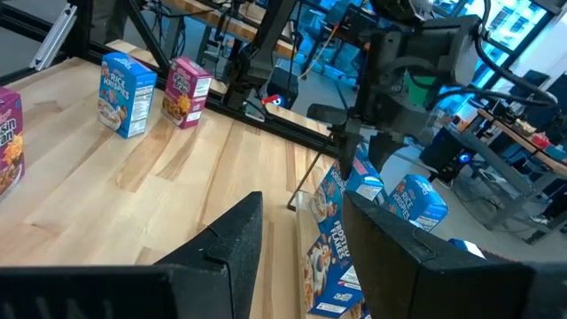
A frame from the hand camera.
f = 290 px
[request] can u tell if the small blue cardboard cereal box @ 414,202 is left or right of gripper
[reply] Right
[request] After going 13cm forward, am I still short of the small blue cardboard cereal box @ 414,202? True or false?
[reply] True
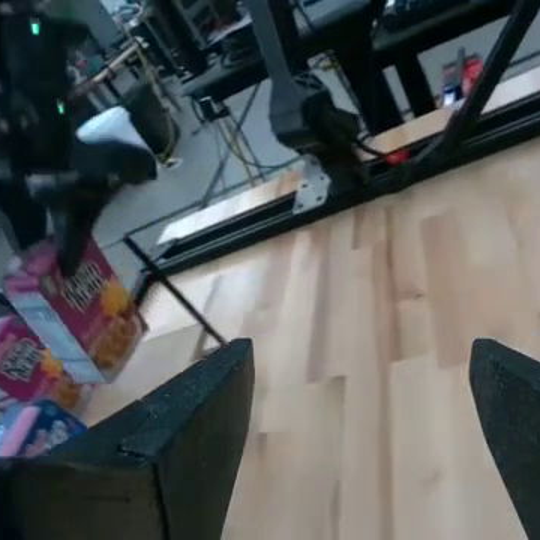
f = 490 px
[request] can u tell if the pink raisin bran box @ 77,308 is left or right of gripper
[reply] Left
[request] After going 48cm forward, am I still short of the pink raisin bran box @ 77,308? True or false?
[reply] False
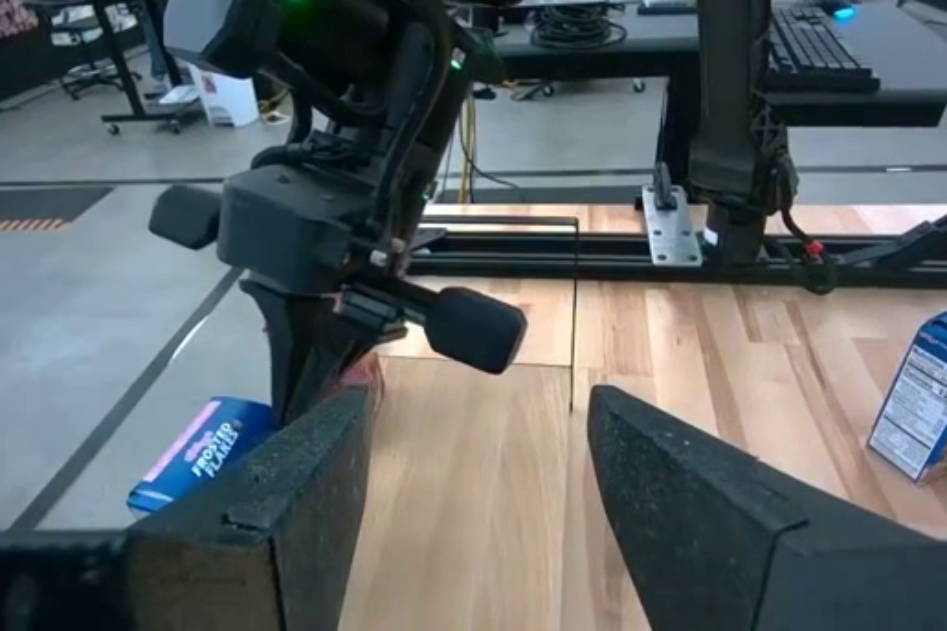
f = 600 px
[request] can u tell if the box @ 942,426 is left or right of gripper
[reply] Right
[request] After going 10cm forward, am I still short of the box @ 942,426? True or false?
[reply] True
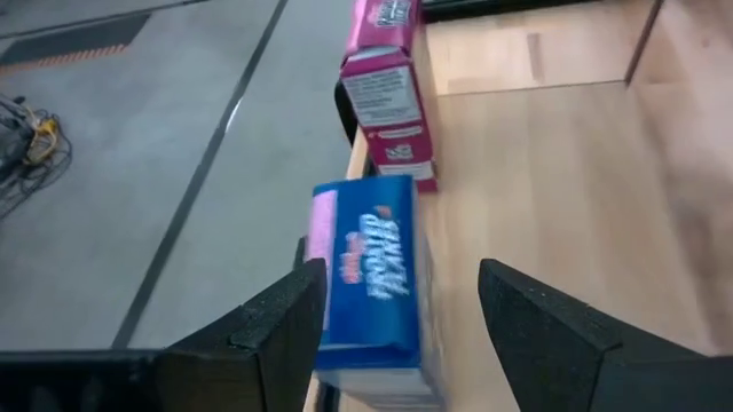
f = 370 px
[request] After going 6cm forward, am I still short of the pink Raisin Bran cereal box @ 385,68? True or false?
[reply] True
